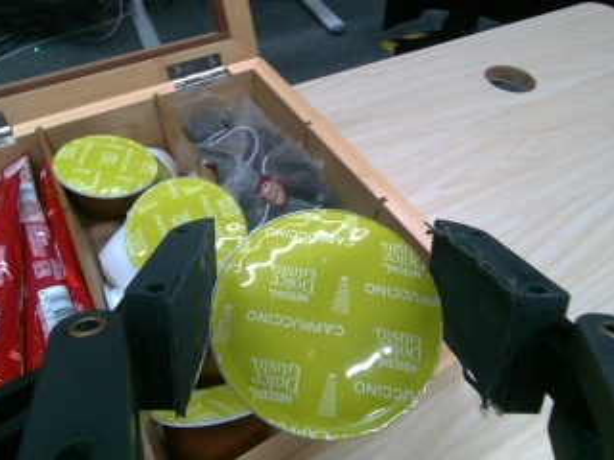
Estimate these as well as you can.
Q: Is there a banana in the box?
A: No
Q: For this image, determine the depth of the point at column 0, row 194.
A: 19.3 cm
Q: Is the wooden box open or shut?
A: Open
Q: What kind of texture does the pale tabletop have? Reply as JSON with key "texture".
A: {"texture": "wood grain"}
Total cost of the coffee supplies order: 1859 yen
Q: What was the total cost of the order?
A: 1859 yen
